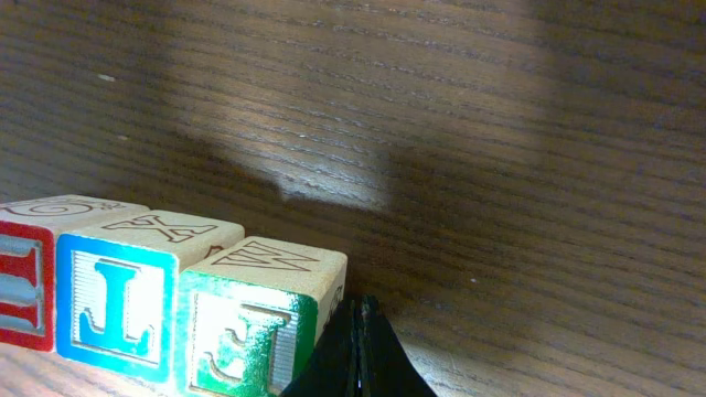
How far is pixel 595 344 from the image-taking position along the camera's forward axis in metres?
0.087

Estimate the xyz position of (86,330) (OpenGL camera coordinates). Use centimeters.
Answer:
(-5.8, -3.0, -7.9)

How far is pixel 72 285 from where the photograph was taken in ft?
0.257

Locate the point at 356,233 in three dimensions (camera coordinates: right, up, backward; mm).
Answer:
(2, -10, -95)

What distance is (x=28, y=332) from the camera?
0.272ft

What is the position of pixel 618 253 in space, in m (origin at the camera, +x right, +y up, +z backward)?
(0.063, -0.013, -0.083)

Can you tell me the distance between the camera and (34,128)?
4.32 inches

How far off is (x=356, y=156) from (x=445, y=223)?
0.028 meters

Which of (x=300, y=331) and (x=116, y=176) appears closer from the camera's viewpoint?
(x=300, y=331)

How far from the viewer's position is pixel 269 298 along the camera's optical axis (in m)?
0.071

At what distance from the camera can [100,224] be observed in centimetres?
8.5

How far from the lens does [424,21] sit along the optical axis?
0.281 ft

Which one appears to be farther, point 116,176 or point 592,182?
point 116,176

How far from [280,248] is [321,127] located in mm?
33

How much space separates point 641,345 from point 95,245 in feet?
0.417

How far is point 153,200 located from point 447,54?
9.0 centimetres

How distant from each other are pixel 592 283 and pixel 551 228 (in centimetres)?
1.7

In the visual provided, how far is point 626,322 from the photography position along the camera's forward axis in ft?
0.278

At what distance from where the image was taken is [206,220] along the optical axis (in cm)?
10.1

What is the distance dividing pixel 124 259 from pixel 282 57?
6.1 centimetres
